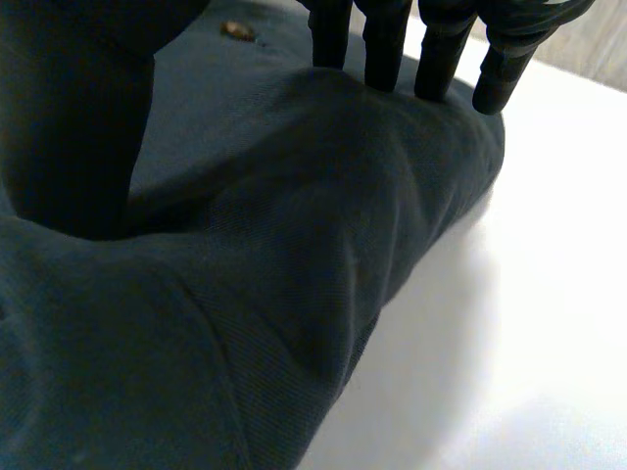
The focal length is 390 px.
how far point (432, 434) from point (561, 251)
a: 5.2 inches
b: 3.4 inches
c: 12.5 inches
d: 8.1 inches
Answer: a
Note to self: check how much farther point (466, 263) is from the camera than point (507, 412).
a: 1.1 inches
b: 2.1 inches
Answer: b
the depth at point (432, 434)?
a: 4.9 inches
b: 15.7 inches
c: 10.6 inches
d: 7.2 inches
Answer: a
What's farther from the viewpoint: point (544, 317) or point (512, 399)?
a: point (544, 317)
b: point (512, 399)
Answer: a
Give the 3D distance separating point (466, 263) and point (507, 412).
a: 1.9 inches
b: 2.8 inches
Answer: b
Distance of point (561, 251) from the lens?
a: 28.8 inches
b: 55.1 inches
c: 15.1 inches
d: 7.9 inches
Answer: d
